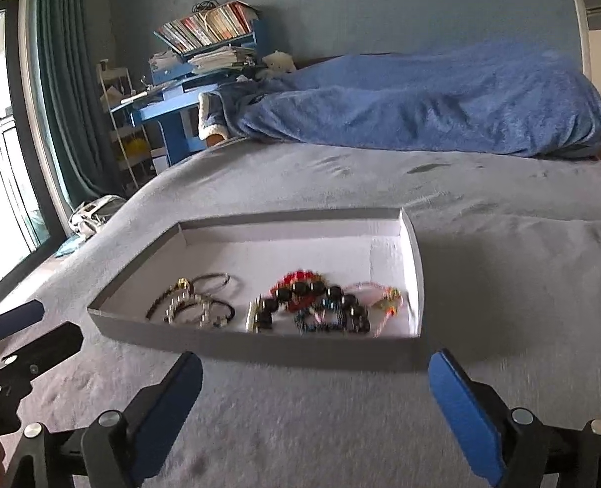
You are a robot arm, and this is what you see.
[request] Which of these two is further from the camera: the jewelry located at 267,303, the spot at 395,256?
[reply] The spot at 395,256.
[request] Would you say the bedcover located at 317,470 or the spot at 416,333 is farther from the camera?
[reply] The spot at 416,333.
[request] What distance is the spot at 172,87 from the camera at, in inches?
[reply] 53.0 inches.
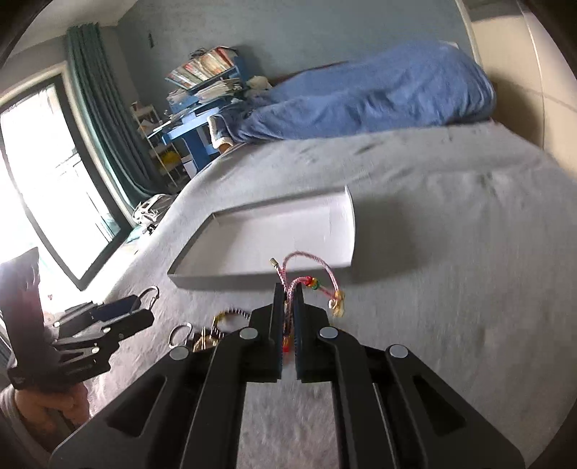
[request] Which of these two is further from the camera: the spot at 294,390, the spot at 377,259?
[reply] The spot at 377,259.
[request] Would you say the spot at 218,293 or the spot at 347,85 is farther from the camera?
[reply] The spot at 347,85.
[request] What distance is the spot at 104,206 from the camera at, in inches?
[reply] 61.6 inches.
